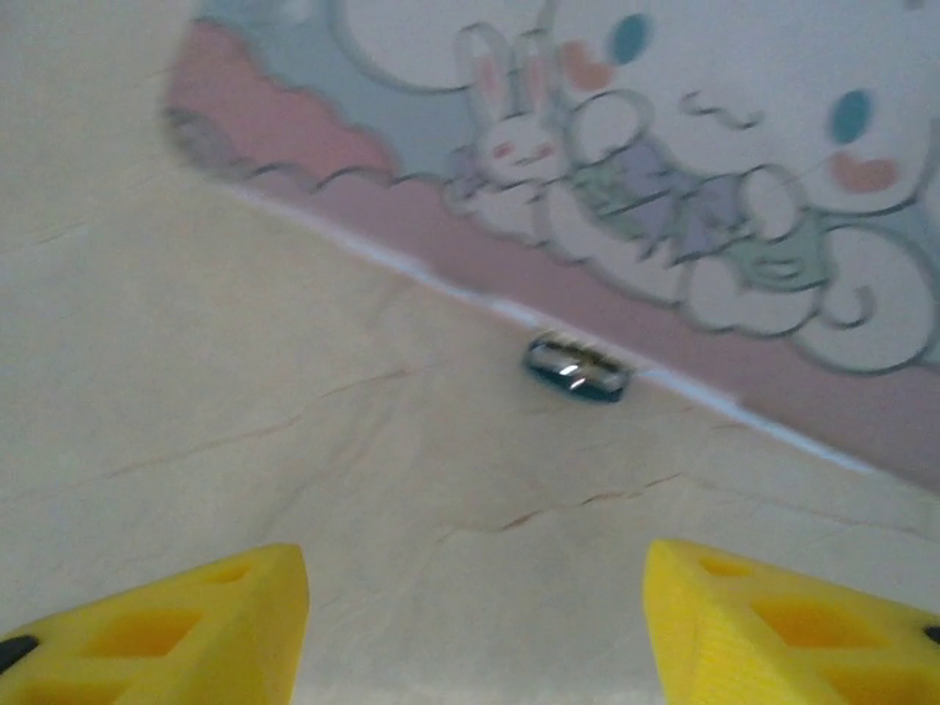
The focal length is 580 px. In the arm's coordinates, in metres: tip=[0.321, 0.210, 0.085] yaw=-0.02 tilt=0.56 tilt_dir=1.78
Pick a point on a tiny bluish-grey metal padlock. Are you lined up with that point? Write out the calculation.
Tiny bluish-grey metal padlock: at (577, 366)
Going straight down, the gripper lands at: (507, 498)
Error right in the image ≈ 0.019 m
Error up in the image ≈ 0.034 m
Image right, in the arm's axes = (cos(yaw), sin(yaw)) = (cos(-0.02), sin(-0.02)) = (1.000, -0.020)
Image up, in the arm's axes = (-sin(yaw), cos(yaw)) = (0.020, 1.000)
Move = error right × image right + error up × image up = 0.019 × (1.000, -0.020) + 0.034 × (0.020, 1.000) = (0.020, 0.034) m
Target = tip + move = (0.321, 0.210) + (0.020, 0.034) = (0.341, 0.244) m
Length of the move = √(0.020² + 0.034²) = 0.039 m
Lined up (within 0.02 m)? 0.039 ≥ 0.02, so no
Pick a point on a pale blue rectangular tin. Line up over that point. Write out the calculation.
Pale blue rectangular tin: at (663, 176)
Going straight down, the gripper lands at: (507, 498)
Error right in the image ≈ 0.031 m
Error up in the image ≈ 0.061 m
Image right, in the arm's axes = (cos(yaw), sin(yaw)) = (cos(-0.02), sin(-0.02)) = (1.000, -0.020)
Image up, in the arm's axes = (-sin(yaw), cos(yaw)) = (0.020, 1.000)
Move = error right × image right + error up × image up = 0.031 × (1.000, -0.020) + 0.061 × (0.020, 1.000) = (0.032, 0.060) m
Target = tip + move = (0.321, 0.210) + (0.032, 0.060) = (0.353, 0.270) m
Length of the move = √(0.032² + 0.060²) = 0.068 m
Lined up before the move (within 0.02 m)? 0.068 ≥ 0.02, so no
